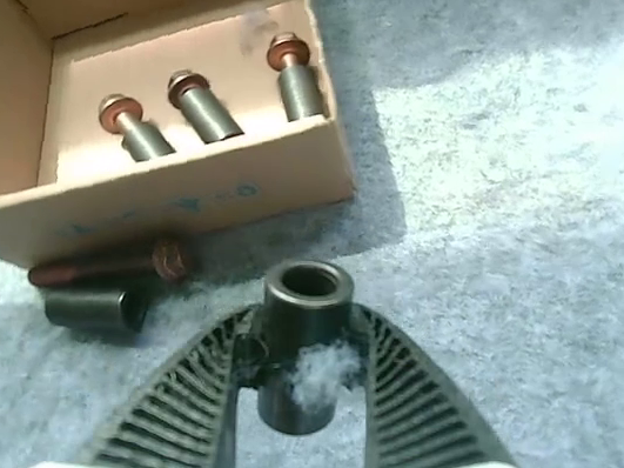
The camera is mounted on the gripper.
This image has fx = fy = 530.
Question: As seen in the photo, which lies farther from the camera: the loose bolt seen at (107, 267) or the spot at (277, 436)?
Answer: the loose bolt seen at (107, 267)

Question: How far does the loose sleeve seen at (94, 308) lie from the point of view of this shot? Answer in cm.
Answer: 20.5 cm

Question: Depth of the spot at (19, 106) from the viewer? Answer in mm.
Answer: 260 mm

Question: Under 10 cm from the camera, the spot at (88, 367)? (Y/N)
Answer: N

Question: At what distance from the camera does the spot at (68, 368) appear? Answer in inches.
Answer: 8.4 in

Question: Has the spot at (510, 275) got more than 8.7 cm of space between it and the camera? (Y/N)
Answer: Y

